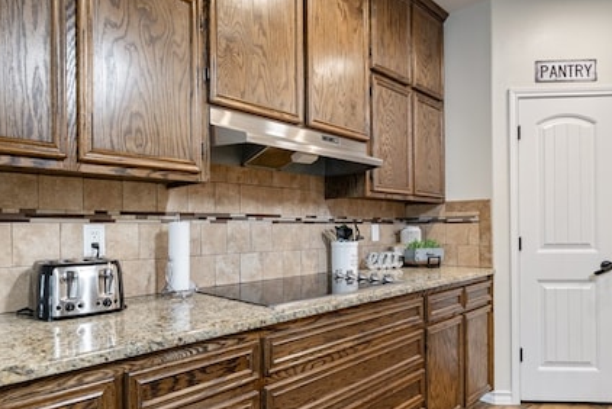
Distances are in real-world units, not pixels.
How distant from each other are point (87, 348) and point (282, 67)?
1.51m

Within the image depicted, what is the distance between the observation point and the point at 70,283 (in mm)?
1364

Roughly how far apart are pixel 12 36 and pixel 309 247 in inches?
71.8

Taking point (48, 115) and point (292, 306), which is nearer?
point (48, 115)

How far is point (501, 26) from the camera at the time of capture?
3293 millimetres

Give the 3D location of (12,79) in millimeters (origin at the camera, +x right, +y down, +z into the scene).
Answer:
(-831, -354, 1242)

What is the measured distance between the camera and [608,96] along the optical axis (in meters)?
3.19

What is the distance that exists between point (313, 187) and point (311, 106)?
0.62 meters

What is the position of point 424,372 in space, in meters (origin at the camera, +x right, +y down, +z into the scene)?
(0.61, 0.88, 2.37)

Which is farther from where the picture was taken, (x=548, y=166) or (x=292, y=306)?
(x=548, y=166)

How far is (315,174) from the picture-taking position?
2.76 m

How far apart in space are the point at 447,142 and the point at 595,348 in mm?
1679

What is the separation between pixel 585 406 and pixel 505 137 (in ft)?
6.03

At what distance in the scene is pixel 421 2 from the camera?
10.5 feet

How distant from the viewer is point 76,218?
1.64m

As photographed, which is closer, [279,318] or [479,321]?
[279,318]

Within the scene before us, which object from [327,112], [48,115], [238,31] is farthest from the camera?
[327,112]

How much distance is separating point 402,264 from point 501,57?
1.54m

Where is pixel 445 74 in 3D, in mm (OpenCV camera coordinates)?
(1001, -931, 3487)

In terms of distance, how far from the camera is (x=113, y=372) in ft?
3.55

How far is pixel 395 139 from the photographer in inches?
114

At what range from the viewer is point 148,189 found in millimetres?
1887

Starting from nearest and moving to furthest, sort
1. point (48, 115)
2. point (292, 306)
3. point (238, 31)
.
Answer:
1. point (48, 115)
2. point (292, 306)
3. point (238, 31)
